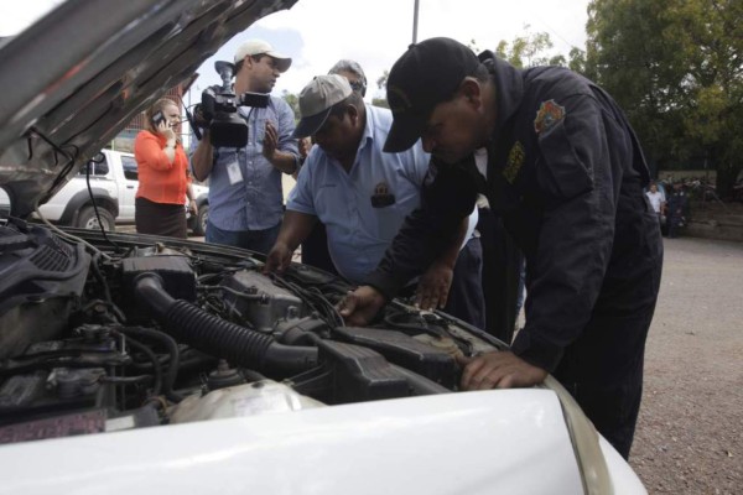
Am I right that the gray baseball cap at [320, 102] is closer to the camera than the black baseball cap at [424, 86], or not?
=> No
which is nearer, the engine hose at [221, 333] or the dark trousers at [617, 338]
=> The engine hose sits closer.
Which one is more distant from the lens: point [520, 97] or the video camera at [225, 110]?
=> That's the video camera at [225, 110].
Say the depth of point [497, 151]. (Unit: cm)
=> Close to 176.7 centimetres.
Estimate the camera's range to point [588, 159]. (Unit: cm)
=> I'd say 154.2 centimetres.
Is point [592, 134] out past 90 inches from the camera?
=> No
